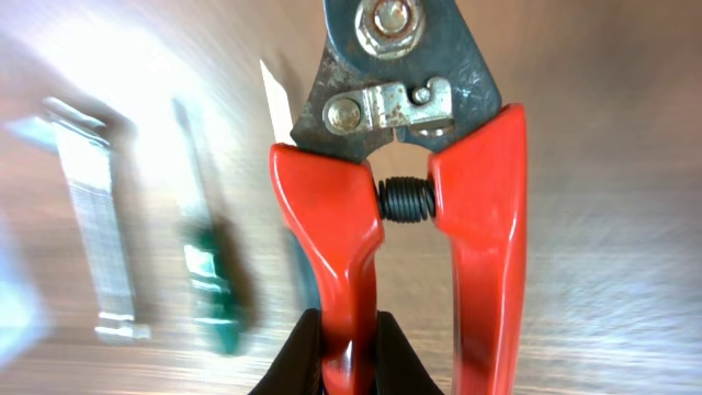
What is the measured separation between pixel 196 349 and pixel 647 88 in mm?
249

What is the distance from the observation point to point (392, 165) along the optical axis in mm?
154

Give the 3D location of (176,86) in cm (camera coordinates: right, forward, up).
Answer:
(-7.9, 16.2, 5.0)

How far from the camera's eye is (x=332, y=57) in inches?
2.53

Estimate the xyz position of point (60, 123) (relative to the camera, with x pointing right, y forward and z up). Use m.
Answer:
(-0.146, 0.179, 0.037)

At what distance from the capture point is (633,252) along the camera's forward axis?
14.7 centimetres

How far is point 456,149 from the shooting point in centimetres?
6.6

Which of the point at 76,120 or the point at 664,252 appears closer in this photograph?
the point at 664,252

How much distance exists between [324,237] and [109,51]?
0.160 meters

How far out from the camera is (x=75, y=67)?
169mm

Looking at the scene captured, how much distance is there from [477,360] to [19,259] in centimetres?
26.3

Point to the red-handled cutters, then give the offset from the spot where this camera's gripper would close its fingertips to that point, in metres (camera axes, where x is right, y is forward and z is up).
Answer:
(484,219), offset (0.026, -0.027, 0.030)

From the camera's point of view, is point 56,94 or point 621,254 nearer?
point 621,254

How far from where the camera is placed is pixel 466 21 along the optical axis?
0.134 meters

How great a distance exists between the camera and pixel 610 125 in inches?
5.30

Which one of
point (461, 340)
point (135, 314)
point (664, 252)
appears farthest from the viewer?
point (135, 314)

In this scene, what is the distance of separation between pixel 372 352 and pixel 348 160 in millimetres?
44

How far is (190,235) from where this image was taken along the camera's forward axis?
184 millimetres
